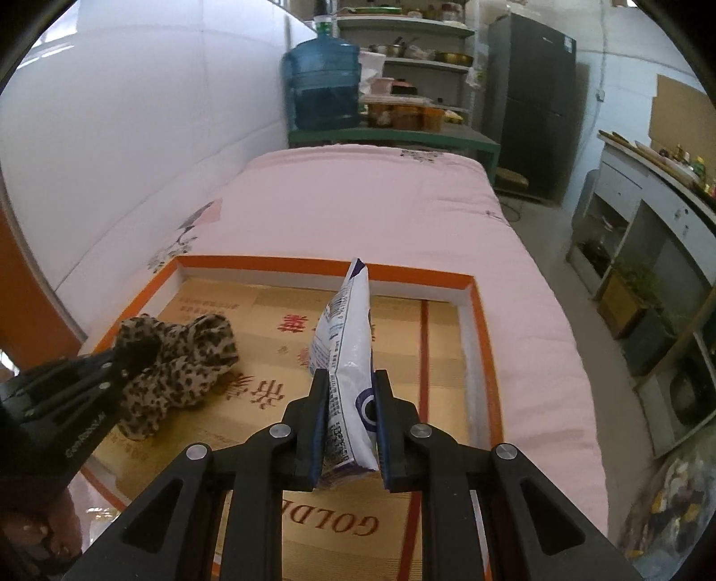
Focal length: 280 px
[request] Which of the two, the lid near x=481, y=322 or the cloth near x=179, y=362, is further from the camera?
[reply] lid
[request] Tell me whether the surface at x=507, y=321 is closer to the camera than the surface at x=284, y=153. Yes or no?
[reply] Yes
[request] Measure the straight-line distance from the cloth near x=179, y=362 to the dark fridge near x=530, y=103. Answer in centimeters.
[reply] 223.0
[request] If I'm looking through this camera, how far away is the surface at x=425, y=85, in centimeters?
[reply] 156.6
[request] How far is the dark fridge near x=530, y=103 from where the picture was taken, in centimeters?
[reply] 121.4
[request] Which has the larger depth value, the surface at x=559, y=459 or the surface at x=204, y=166?
[reply] surface at x=204, y=166
